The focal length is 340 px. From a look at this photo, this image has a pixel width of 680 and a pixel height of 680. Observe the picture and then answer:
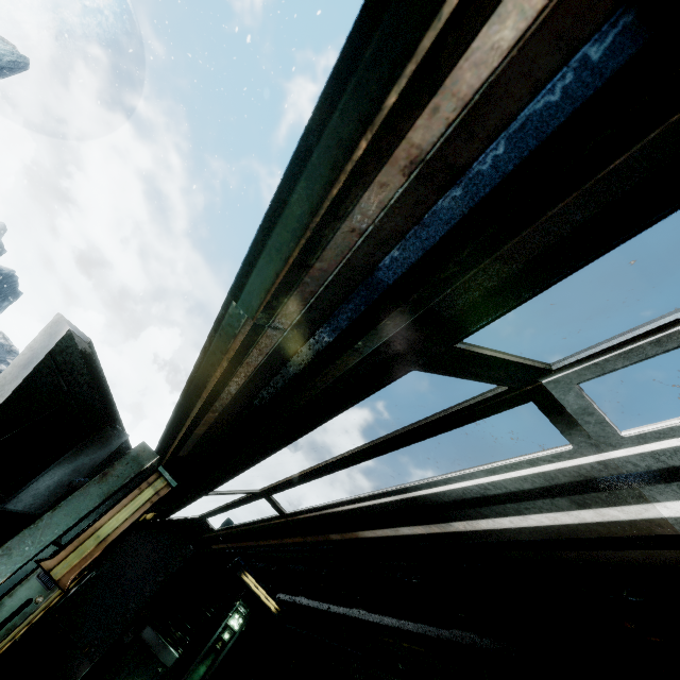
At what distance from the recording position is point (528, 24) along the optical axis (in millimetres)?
389

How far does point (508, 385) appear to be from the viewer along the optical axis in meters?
1.48

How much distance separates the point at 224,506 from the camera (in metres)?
5.20

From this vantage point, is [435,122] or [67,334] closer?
[435,122]

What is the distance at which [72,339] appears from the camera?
71.4 inches

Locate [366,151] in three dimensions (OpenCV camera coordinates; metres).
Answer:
(0.04, -0.28, 0.50)

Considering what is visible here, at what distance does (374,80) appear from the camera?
0.45 m

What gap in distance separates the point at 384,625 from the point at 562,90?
769 centimetres

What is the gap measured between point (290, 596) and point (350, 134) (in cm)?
1135

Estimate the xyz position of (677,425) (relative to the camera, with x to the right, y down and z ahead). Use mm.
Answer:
(1263, 320, 1272)

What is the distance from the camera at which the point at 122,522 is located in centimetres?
179

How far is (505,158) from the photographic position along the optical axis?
0.53 metres

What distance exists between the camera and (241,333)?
92cm

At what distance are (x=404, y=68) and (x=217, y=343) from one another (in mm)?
832

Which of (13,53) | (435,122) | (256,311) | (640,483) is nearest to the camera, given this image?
(435,122)

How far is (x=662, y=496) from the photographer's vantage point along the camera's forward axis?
144 cm

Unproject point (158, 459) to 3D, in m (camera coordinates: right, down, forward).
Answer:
(-1.19, 0.78, 2.23)

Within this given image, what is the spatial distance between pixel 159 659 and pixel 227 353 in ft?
35.9

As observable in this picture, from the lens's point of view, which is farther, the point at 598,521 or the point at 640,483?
the point at 598,521

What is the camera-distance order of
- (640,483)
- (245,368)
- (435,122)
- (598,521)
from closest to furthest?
(435,122) < (245,368) < (640,483) < (598,521)

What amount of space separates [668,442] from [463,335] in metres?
1.03

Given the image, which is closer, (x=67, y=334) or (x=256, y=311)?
(x=256, y=311)

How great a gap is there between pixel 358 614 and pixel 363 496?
5563 mm
